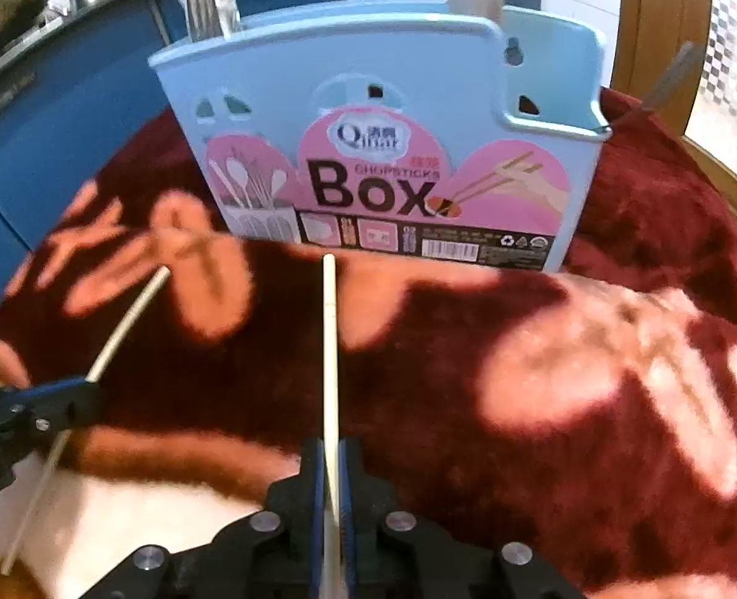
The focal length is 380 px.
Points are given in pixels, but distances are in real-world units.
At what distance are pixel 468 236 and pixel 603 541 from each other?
134 millimetres

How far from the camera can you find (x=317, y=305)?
0.161m

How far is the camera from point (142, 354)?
15.3 cm

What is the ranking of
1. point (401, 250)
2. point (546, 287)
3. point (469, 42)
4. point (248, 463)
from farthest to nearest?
point (401, 250), point (546, 287), point (248, 463), point (469, 42)

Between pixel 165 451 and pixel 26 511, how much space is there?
9.8 centimetres

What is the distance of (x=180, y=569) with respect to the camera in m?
0.054

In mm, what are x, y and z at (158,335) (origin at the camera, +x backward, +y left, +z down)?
(-158, 98, 15)

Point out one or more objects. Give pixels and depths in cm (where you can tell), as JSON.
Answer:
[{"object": "glazed door", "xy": [726, 48]}, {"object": "blue utensil box", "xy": [387, 128], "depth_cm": 13.0}]

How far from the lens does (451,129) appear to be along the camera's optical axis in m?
0.125

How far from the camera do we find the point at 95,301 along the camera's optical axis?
0.588 feet

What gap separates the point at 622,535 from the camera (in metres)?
0.091

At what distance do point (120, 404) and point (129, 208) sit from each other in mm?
189

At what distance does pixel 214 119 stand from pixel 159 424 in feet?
0.436

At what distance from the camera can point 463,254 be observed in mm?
173

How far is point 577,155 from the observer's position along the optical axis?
12.1 cm

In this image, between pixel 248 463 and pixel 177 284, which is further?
pixel 177 284

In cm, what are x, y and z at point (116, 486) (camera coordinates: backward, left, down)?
(-11.6, 10.3, 7.4)
